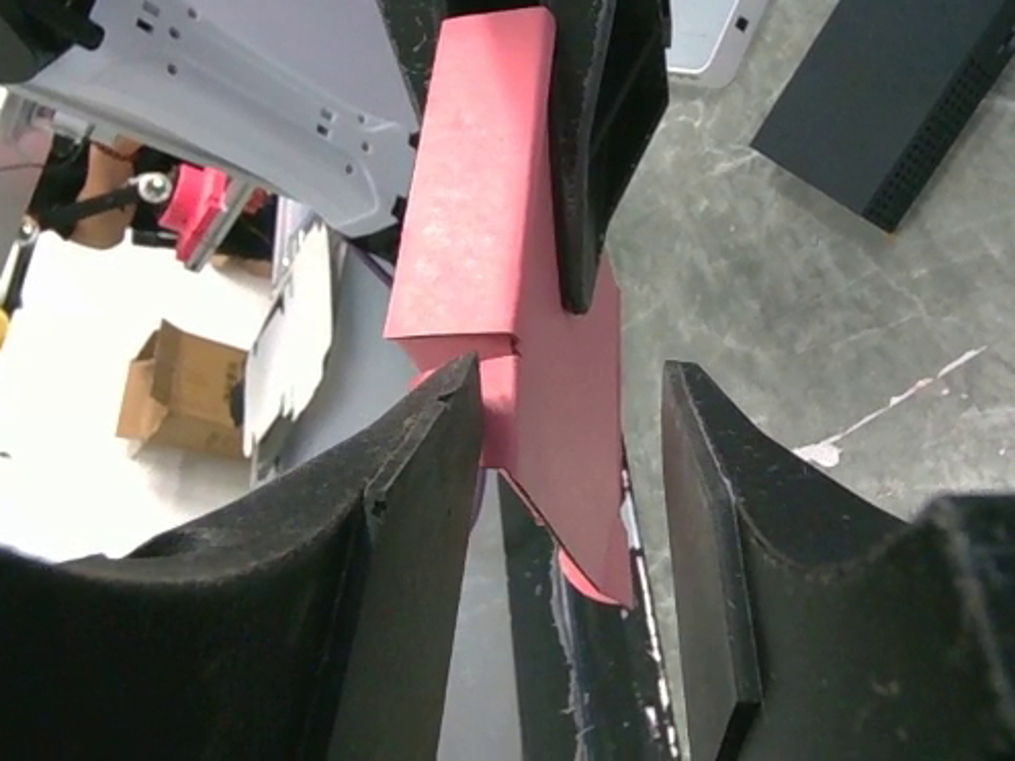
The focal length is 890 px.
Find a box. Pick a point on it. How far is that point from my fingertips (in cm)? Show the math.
Where the fingertips would meet: at (575, 377), depth ≈ 14.9 cm
Box: at (187, 371), depth ≈ 274.3 cm
Ahead = object depth - fingertip depth = 274.3 - 14.9 = 259.4 cm
Right of the fingertips ≈ -130.4 cm
Down from the fingertips ≈ 30.8 cm
Total distance = √(ahead² + right² + down²) = √(259.4² + (-130.4)² + 30.8²) = 292.0 cm
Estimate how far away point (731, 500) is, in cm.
8.4
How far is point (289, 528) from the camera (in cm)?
7.7
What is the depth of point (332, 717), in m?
0.07
